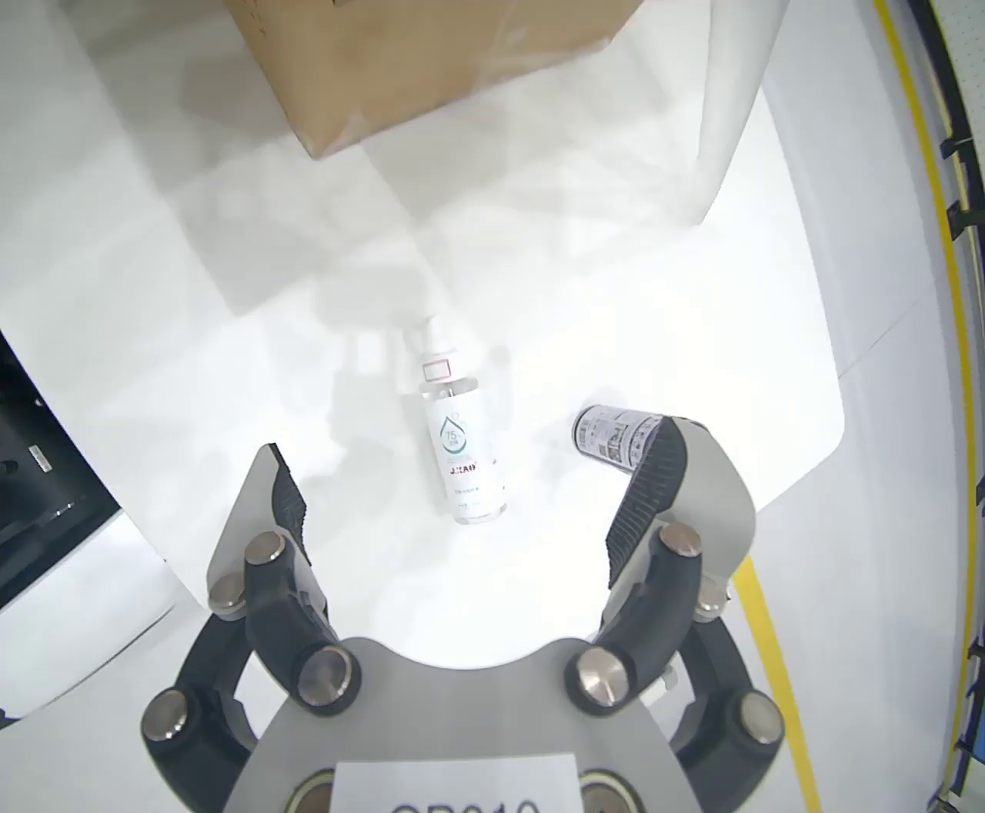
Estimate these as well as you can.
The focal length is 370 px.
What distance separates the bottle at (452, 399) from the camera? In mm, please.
223 millimetres
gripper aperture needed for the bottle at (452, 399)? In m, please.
0.04 metres
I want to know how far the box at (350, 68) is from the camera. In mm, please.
146 millimetres
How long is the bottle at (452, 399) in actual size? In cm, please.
14 centimetres
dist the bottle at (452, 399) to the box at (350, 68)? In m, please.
0.16 metres
